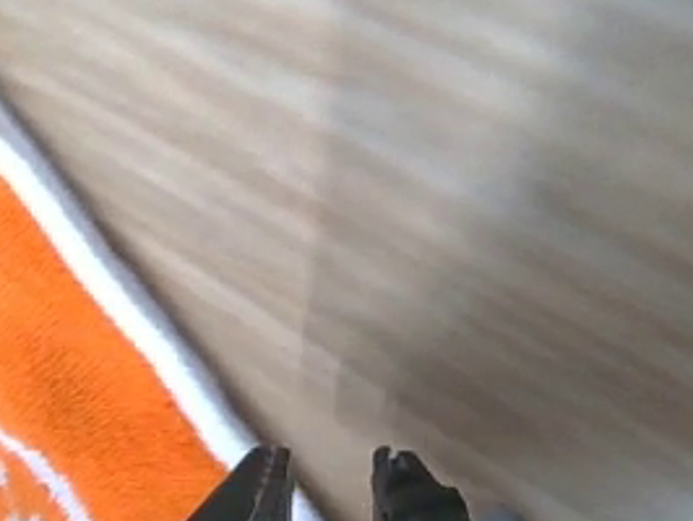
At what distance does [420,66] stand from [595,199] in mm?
26

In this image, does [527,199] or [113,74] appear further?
[113,74]

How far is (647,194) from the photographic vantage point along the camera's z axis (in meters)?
0.111

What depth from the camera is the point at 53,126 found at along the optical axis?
0.177 metres

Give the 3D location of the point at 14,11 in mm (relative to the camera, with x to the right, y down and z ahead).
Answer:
(-54, -40, 170)

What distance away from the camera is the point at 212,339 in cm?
17.4

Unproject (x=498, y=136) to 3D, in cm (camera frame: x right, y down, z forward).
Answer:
(1.8, -1.4, 12.0)

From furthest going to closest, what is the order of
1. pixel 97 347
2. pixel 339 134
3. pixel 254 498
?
pixel 97 347 > pixel 339 134 > pixel 254 498

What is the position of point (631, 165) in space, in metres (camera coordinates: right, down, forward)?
(0.031, -0.010, 0.111)

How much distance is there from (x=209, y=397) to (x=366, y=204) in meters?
0.053

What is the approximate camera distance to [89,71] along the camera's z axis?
6.46 inches

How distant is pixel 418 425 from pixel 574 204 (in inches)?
1.87

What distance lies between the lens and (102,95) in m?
0.165

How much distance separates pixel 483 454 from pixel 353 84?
0.055 meters

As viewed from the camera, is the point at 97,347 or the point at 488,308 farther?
the point at 97,347

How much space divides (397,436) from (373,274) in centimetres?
2.8

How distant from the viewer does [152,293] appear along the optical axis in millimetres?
179

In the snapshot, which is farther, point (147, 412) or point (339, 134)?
point (147, 412)

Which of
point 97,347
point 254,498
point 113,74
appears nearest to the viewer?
point 254,498

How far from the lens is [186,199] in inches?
6.39

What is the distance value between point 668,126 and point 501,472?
0.192ft

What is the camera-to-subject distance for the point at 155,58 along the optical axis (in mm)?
153

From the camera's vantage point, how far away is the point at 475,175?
125 mm
